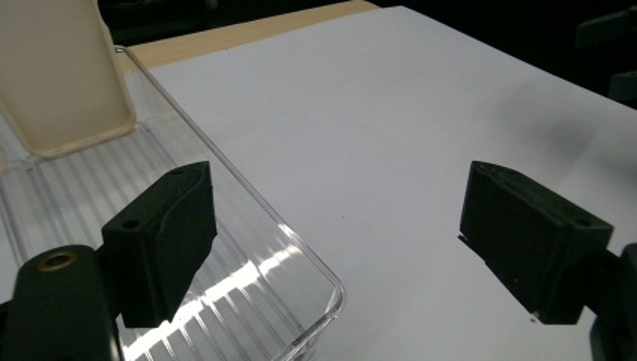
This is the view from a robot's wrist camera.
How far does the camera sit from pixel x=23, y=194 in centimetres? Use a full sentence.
The camera sees pixel x=23, y=194 at a depth of 23.2 cm.
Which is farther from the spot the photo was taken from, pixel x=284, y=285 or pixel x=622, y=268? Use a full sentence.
Of pixel x=284, y=285 and pixel x=622, y=268, the more remote from the camera is pixel x=284, y=285.
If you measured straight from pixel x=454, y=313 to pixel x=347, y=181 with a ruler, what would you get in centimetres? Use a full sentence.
As the crow flies, pixel x=454, y=313 to pixel x=347, y=181 is 13.1 cm.
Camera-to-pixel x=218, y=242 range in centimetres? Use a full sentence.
Pixel x=218, y=242 lies at roughly 23.0 cm from the camera.
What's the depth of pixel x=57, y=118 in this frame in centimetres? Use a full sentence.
The photo places pixel x=57, y=118 at a depth of 24.7 cm.
